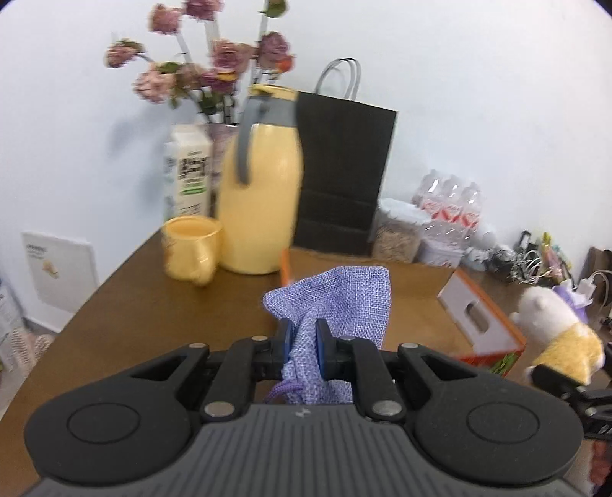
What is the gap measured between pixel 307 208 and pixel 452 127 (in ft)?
1.439

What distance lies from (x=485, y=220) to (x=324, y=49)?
636mm

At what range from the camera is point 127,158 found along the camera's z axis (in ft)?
2.082

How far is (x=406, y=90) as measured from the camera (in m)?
0.575

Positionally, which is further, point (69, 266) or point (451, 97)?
point (69, 266)

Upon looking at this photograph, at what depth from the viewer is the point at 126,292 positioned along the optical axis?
14.69 inches

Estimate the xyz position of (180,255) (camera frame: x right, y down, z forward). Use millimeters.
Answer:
(-191, -1, 412)

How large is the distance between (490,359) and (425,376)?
29.7 centimetres

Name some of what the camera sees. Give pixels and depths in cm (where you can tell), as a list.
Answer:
- purple woven pouch [344,302]: 16.6 cm
- yellow thermos jug [260,207]: 43.9 cm
- black paper bag [344,172]: 55.7 cm
- sheep [562,333]
- milk carton [187,176]: 49.0 cm
- yellow mug [191,249]: 40.5 cm

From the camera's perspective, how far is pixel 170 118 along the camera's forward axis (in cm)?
59.9

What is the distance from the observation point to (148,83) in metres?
0.356

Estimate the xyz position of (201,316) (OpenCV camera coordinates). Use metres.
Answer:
(-0.140, 0.083, 0.367)

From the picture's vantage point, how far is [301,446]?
4.8 centimetres

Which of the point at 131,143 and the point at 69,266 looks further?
the point at 69,266

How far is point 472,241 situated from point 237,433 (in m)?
0.814

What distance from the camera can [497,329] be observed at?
0.353 m

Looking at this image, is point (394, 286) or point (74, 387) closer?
point (74, 387)

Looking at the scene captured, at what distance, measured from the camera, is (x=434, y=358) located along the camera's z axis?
0.085 meters
